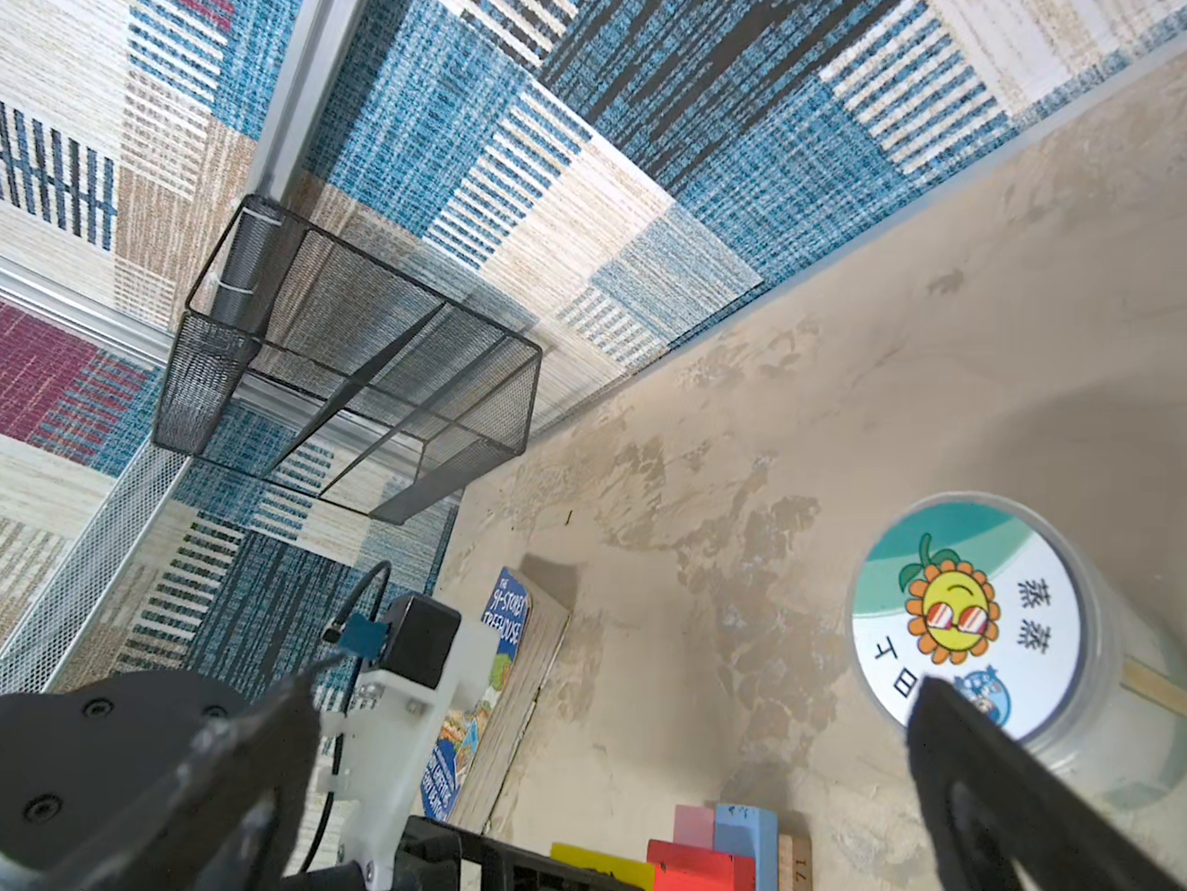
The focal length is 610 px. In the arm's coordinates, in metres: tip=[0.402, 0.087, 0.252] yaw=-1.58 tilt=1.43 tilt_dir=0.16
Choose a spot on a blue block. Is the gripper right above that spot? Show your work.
Blue block: at (745, 830)
Where the gripper would land: below the picture
Error right in the picture ≈ -0.150 m
Error up in the picture ≈ 0.052 m
Picture right, in the arm's axes = (cos(yaw), sin(yaw)) = (cos(-1.58), sin(-1.58)) = (-0.009, -1.000)
Picture up, in the arm's axes = (-sin(yaw), cos(yaw)) = (1.000, -0.009)
Move = error right × picture right + error up × picture up = -0.150 × (-0.009, -1.000) + 0.052 × (1.000, -0.009) = (0.053, 0.150) m
Goal = tip + move = (0.402, 0.087) + (0.053, 0.150) = (0.455, 0.237) m
Length of the move = √(0.053² + 0.150²) = 0.159 m
Lined up (within 0.02 m)? 0.159 ≥ 0.02, so no
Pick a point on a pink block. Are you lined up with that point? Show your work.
Pink block: at (692, 826)
Where the gripper would land: below the picture
Error right in the picture ≈ -0.186 m
Error up in the picture ≈ 0.060 m
Picture right, in the arm's axes = (cos(yaw), sin(yaw)) = (cos(-1.58), sin(-1.58)) = (-0.009, -1.000)
Picture up, in the arm's axes = (-sin(yaw), cos(yaw)) = (1.000, -0.009)
Move = error right × picture right + error up × picture up = -0.186 × (-0.009, -1.000) + 0.060 × (1.000, -0.009) = (0.062, 0.185) m
Goal = tip + move = (0.402, 0.087) + (0.062, 0.185) = (0.464, 0.272) m
Length of the move = √(0.062² + 0.185²) = 0.195 m
Lined up (within 0.02 m)? 0.195 ≥ 0.02, so no
